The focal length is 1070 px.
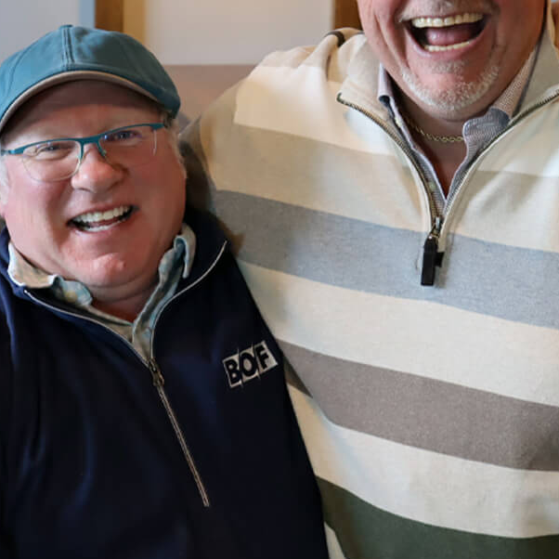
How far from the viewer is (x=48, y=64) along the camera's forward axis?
1.31 metres

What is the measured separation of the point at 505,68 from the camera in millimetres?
1377

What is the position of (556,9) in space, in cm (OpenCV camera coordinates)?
(42, -41, 157)

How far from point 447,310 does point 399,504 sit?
0.82ft

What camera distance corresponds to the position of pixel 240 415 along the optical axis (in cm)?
136

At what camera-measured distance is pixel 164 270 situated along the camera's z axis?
1.38 metres

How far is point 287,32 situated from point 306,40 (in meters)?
0.09

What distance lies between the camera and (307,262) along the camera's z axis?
1.43 metres

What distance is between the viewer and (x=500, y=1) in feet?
4.47

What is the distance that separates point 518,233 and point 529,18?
30cm

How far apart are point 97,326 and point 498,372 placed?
0.49m

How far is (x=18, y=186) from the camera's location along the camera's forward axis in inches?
53.2

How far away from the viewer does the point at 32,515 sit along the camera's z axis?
4.16ft

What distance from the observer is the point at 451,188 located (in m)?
1.35

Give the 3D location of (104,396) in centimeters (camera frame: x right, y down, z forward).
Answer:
(-21, 14, 130)

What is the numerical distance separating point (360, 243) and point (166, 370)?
0.98 ft

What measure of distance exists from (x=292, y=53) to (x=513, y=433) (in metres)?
0.70

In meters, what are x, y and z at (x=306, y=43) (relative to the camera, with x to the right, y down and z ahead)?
(0.11, -0.99, 4.41)
